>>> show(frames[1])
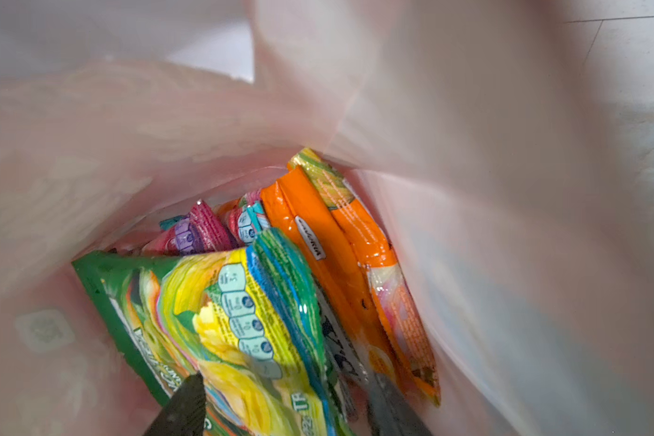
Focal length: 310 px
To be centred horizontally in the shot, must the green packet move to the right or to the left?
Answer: Right.
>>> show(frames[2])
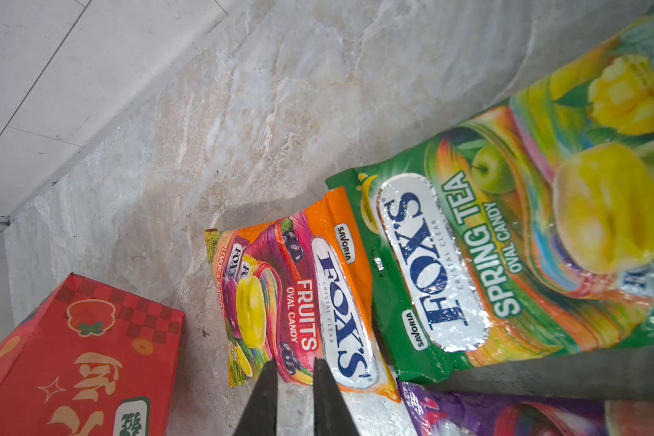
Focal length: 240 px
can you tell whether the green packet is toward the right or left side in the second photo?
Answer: Right.
